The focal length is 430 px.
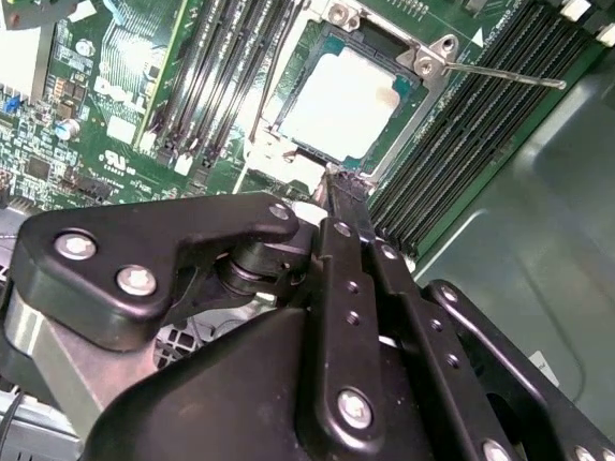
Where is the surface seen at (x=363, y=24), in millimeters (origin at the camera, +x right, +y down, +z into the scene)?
(25, -92, 187)

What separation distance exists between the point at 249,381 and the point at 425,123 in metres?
0.18

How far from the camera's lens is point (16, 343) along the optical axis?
0.07 meters

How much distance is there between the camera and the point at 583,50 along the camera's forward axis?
189 mm

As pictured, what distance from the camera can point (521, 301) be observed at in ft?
0.58

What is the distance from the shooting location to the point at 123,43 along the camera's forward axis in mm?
197

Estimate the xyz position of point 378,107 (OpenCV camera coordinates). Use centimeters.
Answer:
(3.4, -5.8, 20.1)

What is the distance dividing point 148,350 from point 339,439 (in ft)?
0.12

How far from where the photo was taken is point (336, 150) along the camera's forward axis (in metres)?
0.22

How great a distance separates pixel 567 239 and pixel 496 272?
37 millimetres

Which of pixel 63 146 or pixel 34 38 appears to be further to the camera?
pixel 63 146

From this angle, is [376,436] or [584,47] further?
[584,47]

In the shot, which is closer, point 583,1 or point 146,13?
point 583,1

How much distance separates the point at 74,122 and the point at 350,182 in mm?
154

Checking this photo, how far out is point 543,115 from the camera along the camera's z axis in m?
0.21

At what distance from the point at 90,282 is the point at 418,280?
21.9cm

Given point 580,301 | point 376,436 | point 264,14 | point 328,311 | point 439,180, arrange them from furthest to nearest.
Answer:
point 439,180 → point 264,14 → point 580,301 → point 328,311 → point 376,436

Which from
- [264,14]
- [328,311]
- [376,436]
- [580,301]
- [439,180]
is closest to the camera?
[376,436]

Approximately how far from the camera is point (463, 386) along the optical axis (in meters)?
0.08

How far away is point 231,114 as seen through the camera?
8.33 inches

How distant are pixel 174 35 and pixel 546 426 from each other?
173 millimetres

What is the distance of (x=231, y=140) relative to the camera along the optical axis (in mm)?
222

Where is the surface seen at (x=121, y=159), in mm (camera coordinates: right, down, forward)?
(-102, -39, 231)
